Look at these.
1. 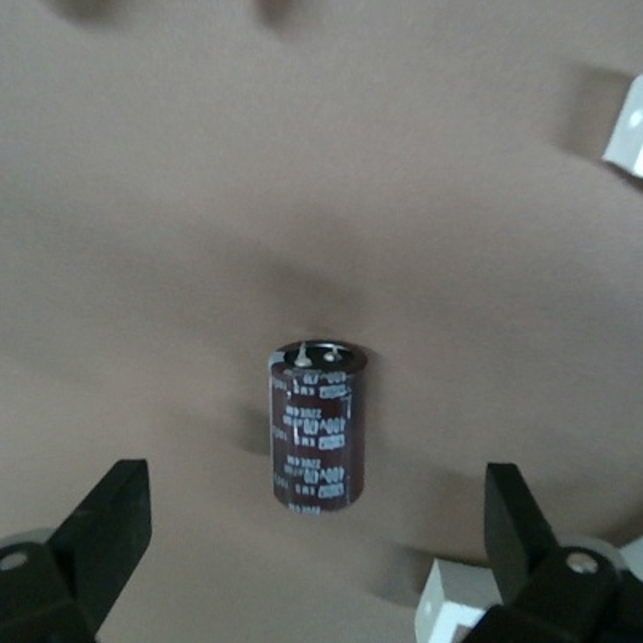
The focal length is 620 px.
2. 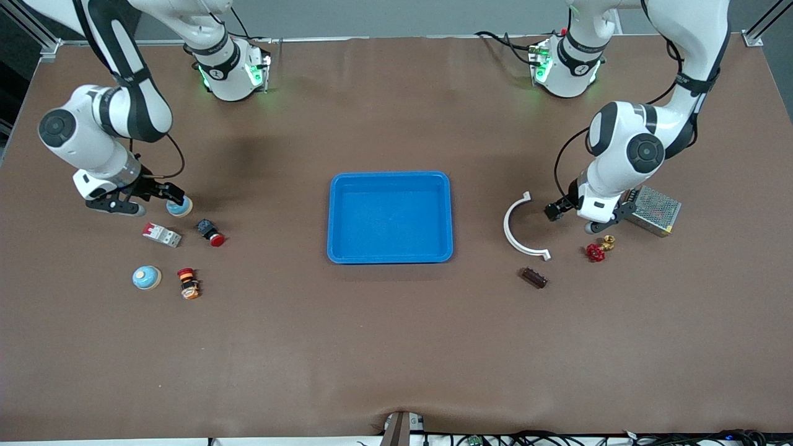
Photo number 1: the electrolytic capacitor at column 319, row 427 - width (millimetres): 29
